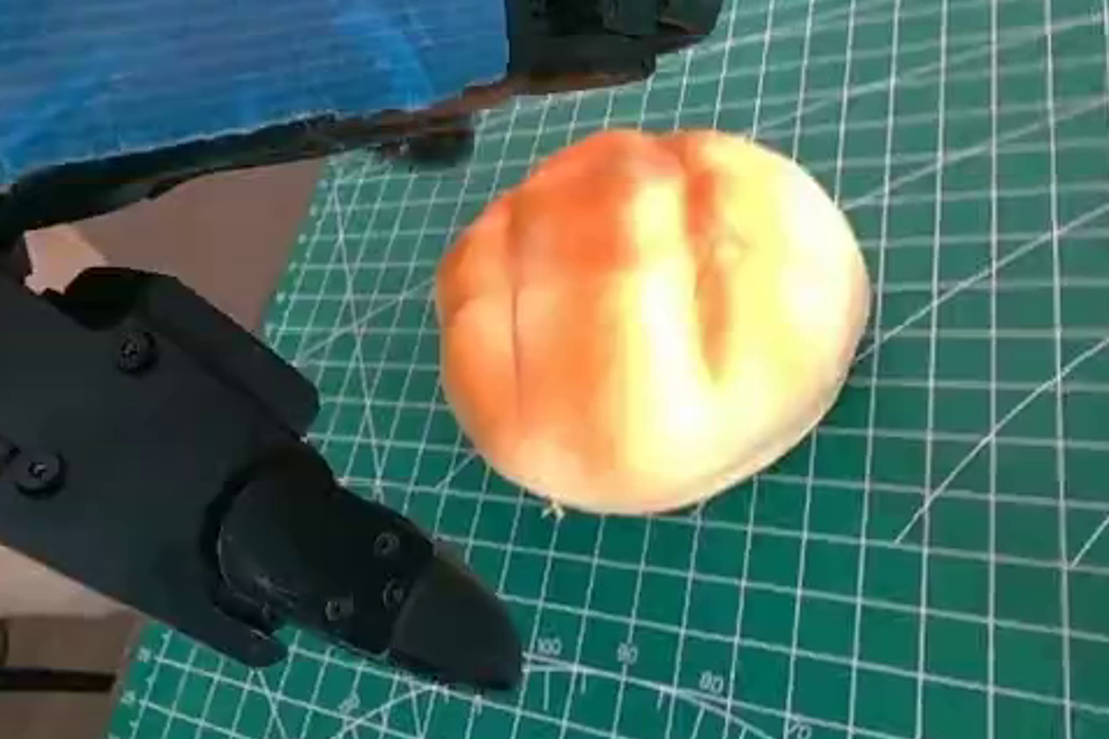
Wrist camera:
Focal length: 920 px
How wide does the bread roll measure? 3.0 inches
